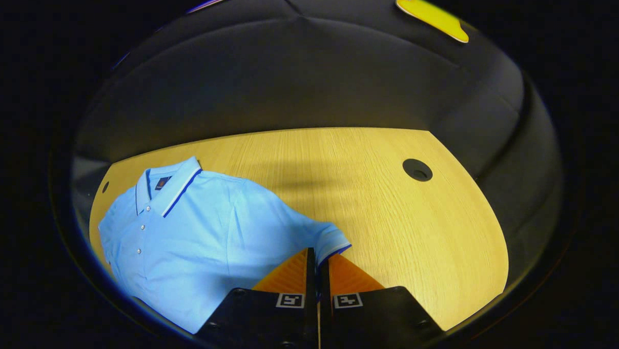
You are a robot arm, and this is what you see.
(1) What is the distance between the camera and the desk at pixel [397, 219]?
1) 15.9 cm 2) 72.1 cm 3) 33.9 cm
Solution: 1)
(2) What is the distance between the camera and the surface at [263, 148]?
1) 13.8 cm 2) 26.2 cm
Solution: 2)
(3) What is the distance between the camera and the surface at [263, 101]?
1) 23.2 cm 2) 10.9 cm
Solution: 1)
